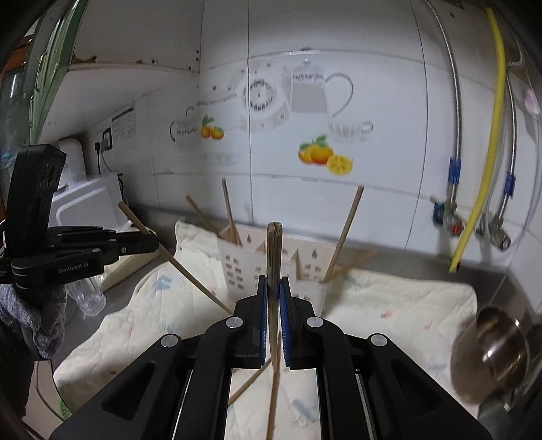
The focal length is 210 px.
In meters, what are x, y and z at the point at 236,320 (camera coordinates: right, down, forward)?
(-0.013, 0.036, 0.077)

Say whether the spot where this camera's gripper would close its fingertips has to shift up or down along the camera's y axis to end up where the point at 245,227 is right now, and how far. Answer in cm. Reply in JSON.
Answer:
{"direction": "up", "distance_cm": 4.1}

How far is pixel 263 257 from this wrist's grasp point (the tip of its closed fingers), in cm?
16.9

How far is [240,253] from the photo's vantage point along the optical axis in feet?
1.047

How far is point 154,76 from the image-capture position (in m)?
0.292

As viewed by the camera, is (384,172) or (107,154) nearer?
(384,172)

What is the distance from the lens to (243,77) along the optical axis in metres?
0.325

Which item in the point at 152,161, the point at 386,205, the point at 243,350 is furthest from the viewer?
the point at 152,161

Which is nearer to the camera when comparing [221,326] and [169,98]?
[221,326]

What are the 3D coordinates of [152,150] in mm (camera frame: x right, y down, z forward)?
(-335, -228, 494)

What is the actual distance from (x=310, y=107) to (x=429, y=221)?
11.85 inches

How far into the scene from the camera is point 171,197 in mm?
540

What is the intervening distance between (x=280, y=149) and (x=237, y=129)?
0.328 ft

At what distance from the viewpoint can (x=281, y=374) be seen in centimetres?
25.5

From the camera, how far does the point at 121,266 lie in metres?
0.432

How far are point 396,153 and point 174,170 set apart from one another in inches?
20.03

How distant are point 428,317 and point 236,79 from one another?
61.6cm

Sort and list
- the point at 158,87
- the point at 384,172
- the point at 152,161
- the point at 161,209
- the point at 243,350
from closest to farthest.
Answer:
the point at 243,350 → the point at 384,172 → the point at 158,87 → the point at 152,161 → the point at 161,209

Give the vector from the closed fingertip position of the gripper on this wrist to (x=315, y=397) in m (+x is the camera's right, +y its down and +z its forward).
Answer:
(0.062, 0.197, 0.086)

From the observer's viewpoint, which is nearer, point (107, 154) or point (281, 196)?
point (281, 196)

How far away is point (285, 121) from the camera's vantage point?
340 millimetres

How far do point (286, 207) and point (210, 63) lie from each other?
0.364m

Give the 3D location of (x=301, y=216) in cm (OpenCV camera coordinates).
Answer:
(6.3, -2.7, 41.2)

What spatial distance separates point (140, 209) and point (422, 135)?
0.770 meters

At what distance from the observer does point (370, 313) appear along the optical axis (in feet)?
1.140

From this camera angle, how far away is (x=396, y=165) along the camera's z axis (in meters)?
0.297

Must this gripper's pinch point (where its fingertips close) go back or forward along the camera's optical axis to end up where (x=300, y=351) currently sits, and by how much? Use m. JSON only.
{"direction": "back", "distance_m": 0.066}
